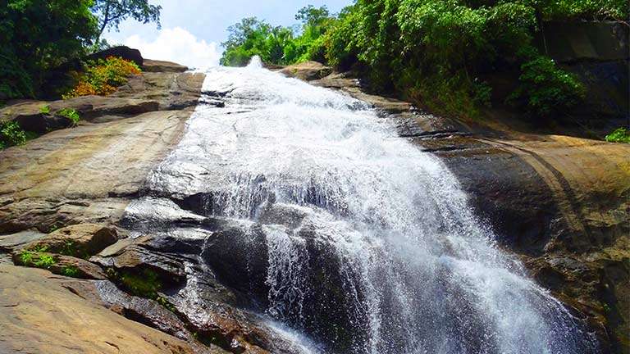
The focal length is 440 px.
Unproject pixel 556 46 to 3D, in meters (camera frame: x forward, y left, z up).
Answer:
(15.96, -8.68, 4.70)

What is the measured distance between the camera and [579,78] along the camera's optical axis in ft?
50.1

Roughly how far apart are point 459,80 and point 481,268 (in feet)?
28.1

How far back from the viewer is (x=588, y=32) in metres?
16.0

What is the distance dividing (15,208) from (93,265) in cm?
301

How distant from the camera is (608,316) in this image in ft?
28.2

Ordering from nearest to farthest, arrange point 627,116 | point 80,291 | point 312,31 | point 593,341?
point 80,291 → point 593,341 → point 627,116 → point 312,31

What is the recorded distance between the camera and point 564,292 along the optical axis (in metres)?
8.79

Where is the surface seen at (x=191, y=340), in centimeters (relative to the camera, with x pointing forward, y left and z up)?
(642, 179, -237)

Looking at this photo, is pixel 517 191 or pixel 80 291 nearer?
pixel 80 291

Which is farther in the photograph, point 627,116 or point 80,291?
point 627,116

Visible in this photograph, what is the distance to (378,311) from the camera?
7.85 meters

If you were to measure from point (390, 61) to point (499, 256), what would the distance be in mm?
9715

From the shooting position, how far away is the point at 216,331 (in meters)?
6.69

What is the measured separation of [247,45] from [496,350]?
107 feet

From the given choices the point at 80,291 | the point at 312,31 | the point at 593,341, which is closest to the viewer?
the point at 80,291

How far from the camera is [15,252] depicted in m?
7.05

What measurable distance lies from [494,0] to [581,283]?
11.0 metres

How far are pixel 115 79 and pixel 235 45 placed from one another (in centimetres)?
2605

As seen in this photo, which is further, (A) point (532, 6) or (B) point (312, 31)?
(B) point (312, 31)

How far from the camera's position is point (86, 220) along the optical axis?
8516 millimetres

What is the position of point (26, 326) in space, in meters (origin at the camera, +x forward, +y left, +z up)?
(4.16, 2.70, -1.40)

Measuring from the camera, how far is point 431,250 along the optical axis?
9.00 m
